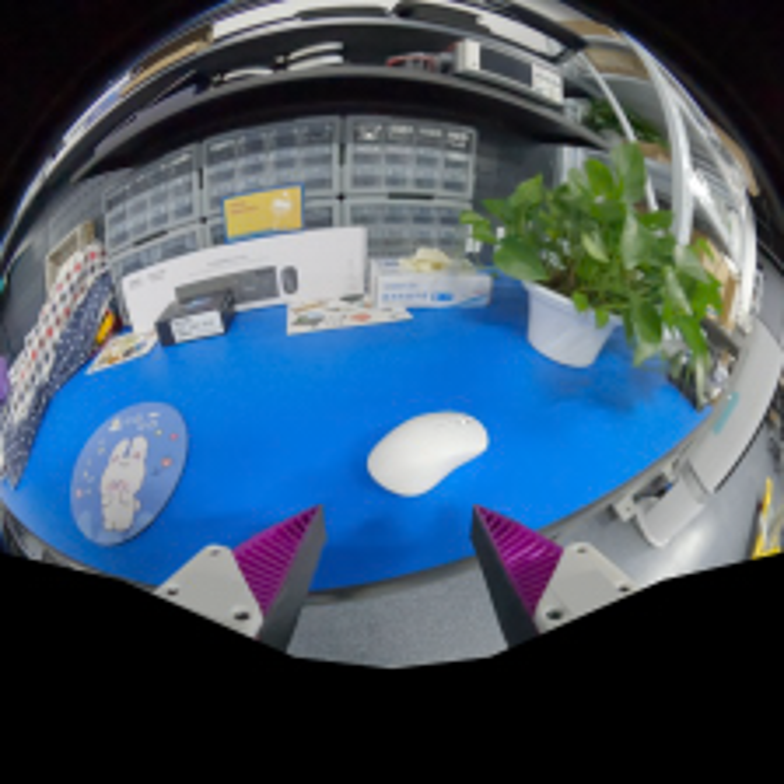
Question: If a strip of tape covers one side edge of the picture far enough to hide the mouse but not the leafy plant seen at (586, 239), which edge is it on: right or left?
Answer: left

Question: Which side of the frame, right or left, is free of the leafy plant?
Answer: left

